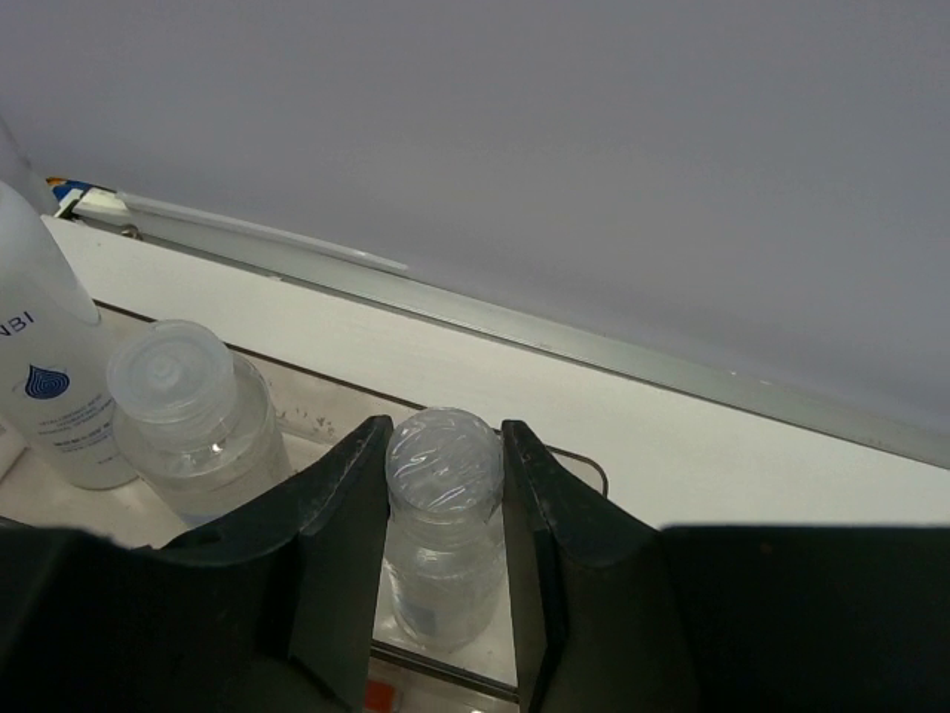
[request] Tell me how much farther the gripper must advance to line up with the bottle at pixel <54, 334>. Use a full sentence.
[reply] The bottle at pixel <54, 334> lies ahead of the gripper tips, along the gripper axis, by 2.5 centimetres.
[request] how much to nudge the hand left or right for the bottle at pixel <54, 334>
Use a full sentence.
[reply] Seen from the wrist camera, the bottle at pixel <54, 334> is offset from the fingertips by 11.0 centimetres left.
